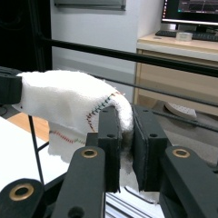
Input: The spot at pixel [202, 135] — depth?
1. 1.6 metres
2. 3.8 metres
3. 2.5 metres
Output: 1
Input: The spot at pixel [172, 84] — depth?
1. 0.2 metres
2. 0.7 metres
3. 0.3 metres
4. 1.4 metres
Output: 4
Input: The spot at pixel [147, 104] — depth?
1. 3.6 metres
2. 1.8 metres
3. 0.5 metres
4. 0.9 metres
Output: 2
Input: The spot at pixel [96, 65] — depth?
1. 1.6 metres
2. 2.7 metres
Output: 1
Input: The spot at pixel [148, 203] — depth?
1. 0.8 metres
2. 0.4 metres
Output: 2
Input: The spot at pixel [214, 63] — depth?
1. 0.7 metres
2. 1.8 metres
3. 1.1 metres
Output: 3
